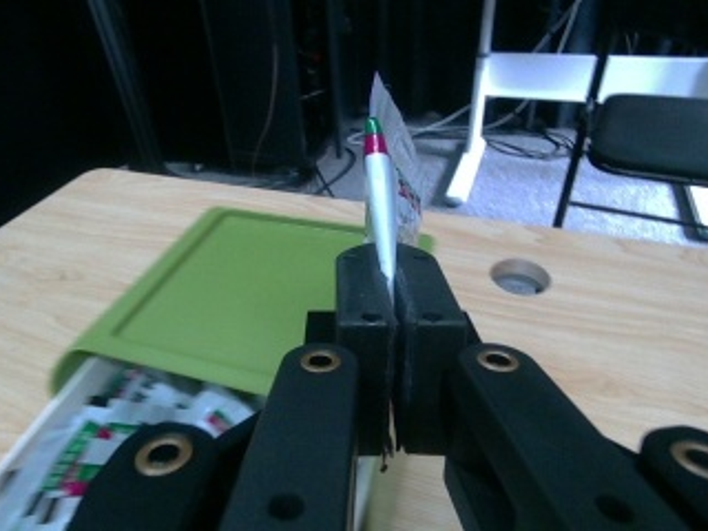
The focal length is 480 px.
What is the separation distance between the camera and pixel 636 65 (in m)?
1.464

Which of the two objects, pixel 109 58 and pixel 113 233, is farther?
pixel 109 58

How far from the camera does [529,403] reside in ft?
0.208

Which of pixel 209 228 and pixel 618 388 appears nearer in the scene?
pixel 209 228

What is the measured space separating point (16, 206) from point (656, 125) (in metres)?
1.517

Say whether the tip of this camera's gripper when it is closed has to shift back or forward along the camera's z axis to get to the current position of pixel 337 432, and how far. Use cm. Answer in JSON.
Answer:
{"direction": "back", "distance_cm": 5.4}

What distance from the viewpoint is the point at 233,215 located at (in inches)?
11.45

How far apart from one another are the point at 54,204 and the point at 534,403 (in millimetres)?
645

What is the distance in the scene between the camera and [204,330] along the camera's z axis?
0.695 feet

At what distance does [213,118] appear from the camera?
1586 mm

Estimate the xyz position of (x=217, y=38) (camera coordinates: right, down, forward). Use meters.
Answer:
(-0.413, -0.688, 1.435)

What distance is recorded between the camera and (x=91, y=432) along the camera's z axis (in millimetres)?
185

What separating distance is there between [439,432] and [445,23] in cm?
214.0

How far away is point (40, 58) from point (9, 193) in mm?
353

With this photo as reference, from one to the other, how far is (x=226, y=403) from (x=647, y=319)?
33.0 centimetres

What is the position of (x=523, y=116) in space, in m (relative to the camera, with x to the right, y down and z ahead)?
(0.723, -0.641, 2.089)

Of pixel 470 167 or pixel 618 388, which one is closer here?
pixel 618 388

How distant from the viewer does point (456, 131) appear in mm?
2097

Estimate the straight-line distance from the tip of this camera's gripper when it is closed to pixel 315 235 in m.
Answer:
0.164

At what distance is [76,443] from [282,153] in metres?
1.539

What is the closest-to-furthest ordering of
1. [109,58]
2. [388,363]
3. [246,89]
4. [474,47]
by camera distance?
[388,363] → [109,58] → [246,89] → [474,47]

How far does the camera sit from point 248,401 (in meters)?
0.221

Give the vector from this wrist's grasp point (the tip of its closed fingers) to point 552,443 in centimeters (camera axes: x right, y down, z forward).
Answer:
(1.9, 1.4, -5.6)

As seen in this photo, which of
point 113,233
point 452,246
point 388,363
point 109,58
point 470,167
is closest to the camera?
point 388,363

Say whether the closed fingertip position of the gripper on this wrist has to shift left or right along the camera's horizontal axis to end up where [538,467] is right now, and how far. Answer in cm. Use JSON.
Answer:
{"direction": "right", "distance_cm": 1.6}

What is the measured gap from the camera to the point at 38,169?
122.4 cm

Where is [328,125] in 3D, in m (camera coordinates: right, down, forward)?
(-0.103, -0.558, 1.908)
